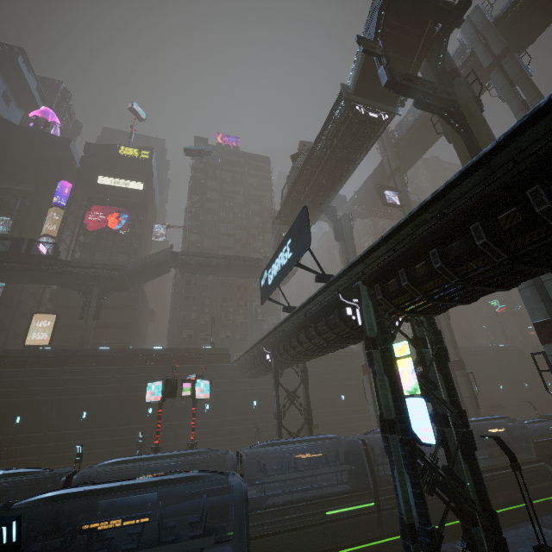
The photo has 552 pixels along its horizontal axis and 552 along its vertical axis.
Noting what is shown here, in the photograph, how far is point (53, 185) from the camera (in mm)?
51250

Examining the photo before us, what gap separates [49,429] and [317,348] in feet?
94.5

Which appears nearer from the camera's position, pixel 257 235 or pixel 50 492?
pixel 50 492

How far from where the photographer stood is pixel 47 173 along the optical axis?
48.6 meters

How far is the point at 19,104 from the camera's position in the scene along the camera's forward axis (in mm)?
68312

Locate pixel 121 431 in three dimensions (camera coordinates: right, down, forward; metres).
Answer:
(-15.91, 16.00, 28.36)

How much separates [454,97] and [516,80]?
45.7ft

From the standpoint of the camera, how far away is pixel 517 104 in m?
25.3

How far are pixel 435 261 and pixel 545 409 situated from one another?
58.3 metres

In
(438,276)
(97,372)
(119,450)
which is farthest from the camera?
(97,372)

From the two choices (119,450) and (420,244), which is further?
(119,450)

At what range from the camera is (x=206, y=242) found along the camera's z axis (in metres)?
53.1

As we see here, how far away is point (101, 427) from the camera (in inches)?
1116

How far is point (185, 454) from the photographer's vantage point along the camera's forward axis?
1562 cm

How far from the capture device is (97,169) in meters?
52.8

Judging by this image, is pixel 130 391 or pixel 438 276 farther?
pixel 130 391

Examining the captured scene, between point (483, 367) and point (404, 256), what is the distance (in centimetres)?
5092

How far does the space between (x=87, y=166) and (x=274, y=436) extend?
5655 cm

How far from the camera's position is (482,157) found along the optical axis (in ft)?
20.2

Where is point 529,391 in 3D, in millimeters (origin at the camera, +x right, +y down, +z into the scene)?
(43681, 19869, 47625)

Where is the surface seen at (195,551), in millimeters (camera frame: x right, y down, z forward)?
(-2972, 10156, 10172)

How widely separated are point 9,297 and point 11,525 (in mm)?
47725

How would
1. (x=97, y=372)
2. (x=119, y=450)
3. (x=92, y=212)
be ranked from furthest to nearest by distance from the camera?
(x=92, y=212) → (x=97, y=372) → (x=119, y=450)
